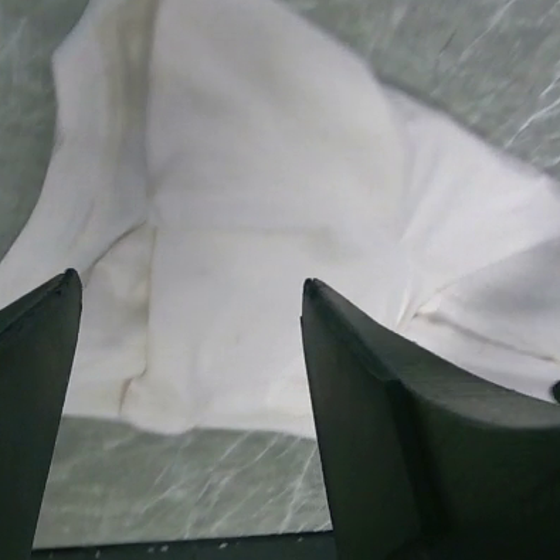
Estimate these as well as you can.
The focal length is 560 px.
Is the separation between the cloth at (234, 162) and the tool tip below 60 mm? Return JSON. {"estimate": false}
